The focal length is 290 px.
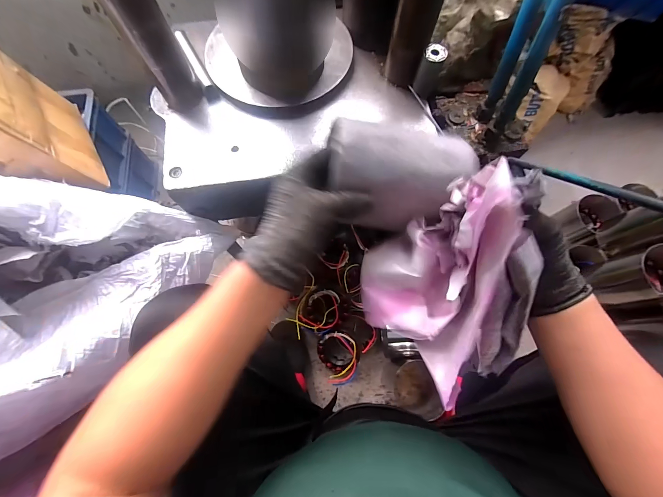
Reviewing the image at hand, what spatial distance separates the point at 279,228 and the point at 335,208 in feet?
0.184

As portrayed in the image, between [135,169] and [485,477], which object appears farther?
[135,169]

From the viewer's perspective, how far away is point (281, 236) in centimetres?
26.7

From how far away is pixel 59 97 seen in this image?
0.656 meters

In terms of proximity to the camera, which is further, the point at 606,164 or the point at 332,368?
the point at 606,164

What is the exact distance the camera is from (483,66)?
648 mm

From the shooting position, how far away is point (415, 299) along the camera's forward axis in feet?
1.055

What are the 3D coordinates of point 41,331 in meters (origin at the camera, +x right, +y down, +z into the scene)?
(-0.459, 0.131, 0.453)

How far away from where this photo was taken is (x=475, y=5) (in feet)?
1.900

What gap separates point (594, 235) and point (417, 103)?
2.060 feet

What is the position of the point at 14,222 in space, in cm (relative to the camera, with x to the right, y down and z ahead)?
(-45.9, -3.7, 41.6)

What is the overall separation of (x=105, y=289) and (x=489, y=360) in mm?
575

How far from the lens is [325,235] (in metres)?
0.275

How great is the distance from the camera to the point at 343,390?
30.07 inches

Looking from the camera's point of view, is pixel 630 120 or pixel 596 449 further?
pixel 630 120

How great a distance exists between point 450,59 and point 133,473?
80.8 cm

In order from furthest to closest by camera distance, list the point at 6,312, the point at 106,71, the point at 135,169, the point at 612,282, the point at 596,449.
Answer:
1. the point at 106,71
2. the point at 135,169
3. the point at 612,282
4. the point at 6,312
5. the point at 596,449

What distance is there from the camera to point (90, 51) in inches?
36.72

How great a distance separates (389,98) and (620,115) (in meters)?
1.112

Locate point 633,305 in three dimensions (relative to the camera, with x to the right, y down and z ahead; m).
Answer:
(0.621, 0.117, 0.589)

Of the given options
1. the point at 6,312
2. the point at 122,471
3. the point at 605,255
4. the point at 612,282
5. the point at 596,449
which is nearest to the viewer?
the point at 122,471

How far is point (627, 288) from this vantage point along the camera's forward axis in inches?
23.39

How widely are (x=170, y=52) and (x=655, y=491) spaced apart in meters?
0.754
